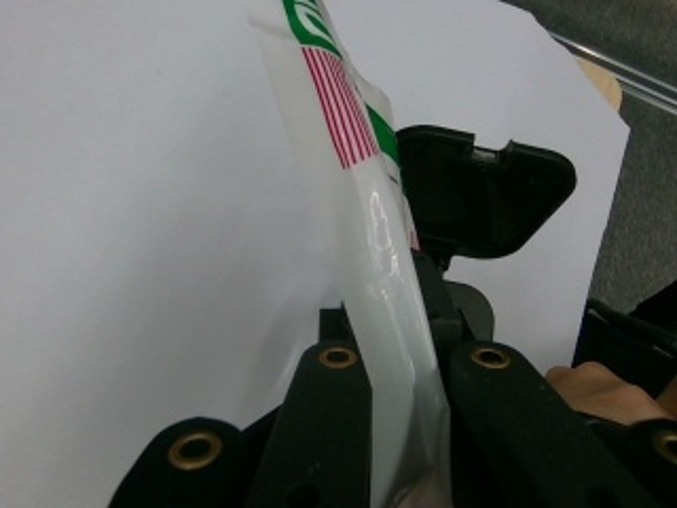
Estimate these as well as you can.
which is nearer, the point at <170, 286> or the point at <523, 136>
The point at <170, 286>.
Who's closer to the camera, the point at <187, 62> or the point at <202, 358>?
The point at <202, 358>.
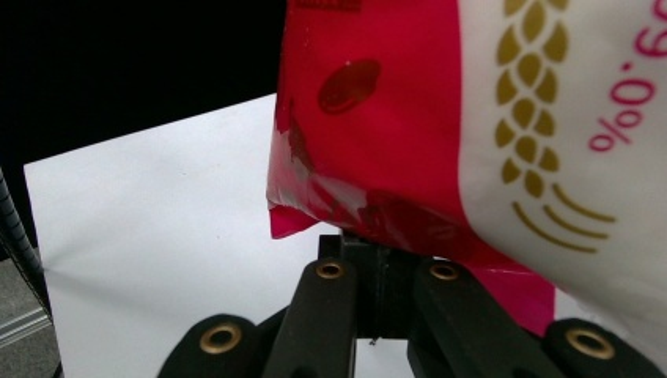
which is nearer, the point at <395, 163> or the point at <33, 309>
The point at <395, 163>.
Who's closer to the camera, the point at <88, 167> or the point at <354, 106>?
The point at <354, 106>.
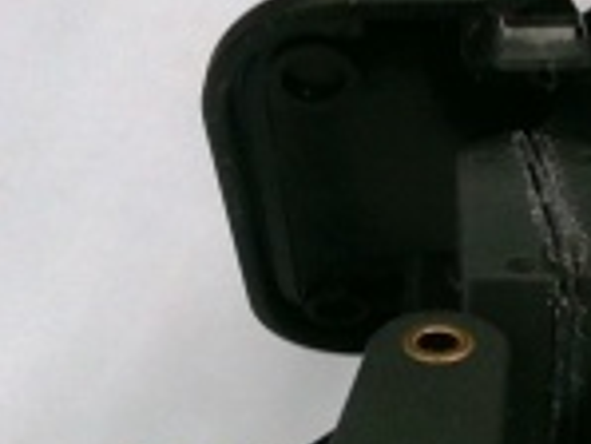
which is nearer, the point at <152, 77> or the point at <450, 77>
The point at <450, 77>.
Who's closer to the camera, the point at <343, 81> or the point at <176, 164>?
The point at <343, 81>.
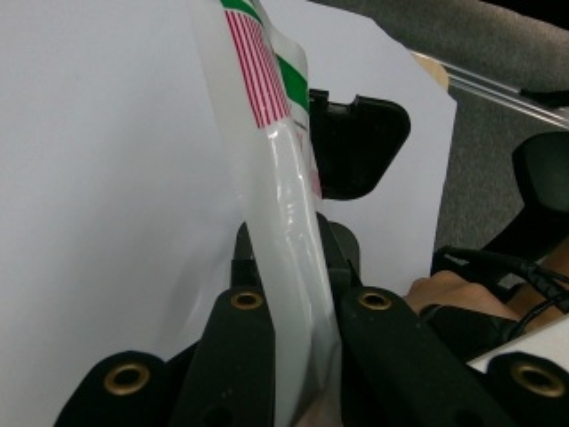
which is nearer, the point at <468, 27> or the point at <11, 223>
The point at <11, 223>.
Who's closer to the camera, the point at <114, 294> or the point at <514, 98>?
The point at <114, 294>.
